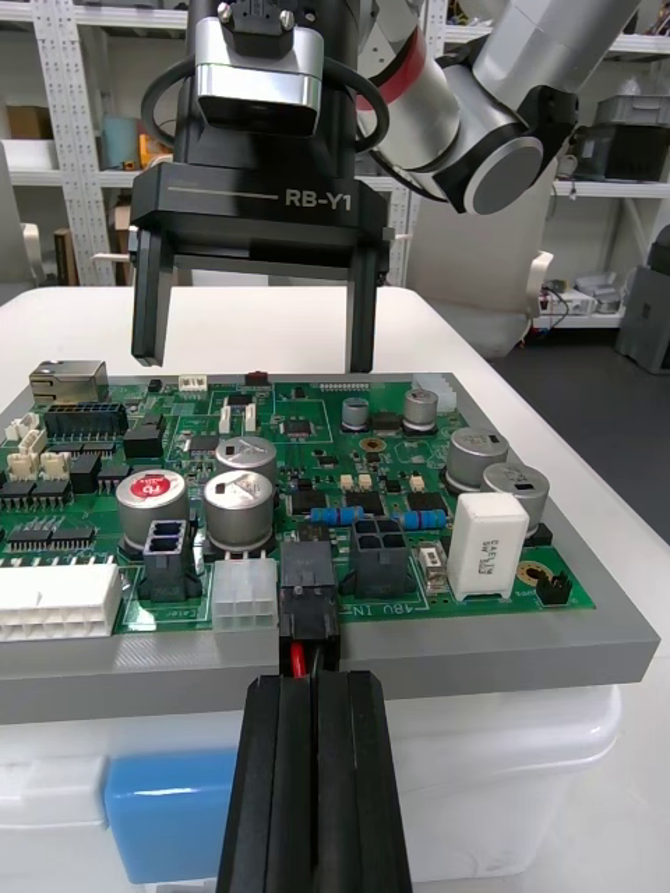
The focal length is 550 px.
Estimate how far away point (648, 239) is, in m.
3.23
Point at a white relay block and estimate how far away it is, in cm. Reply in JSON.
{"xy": [482, 543], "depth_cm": 12.4}
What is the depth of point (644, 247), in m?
3.26
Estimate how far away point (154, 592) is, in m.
0.13
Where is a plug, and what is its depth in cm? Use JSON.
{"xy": [307, 588], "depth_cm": 11.7}
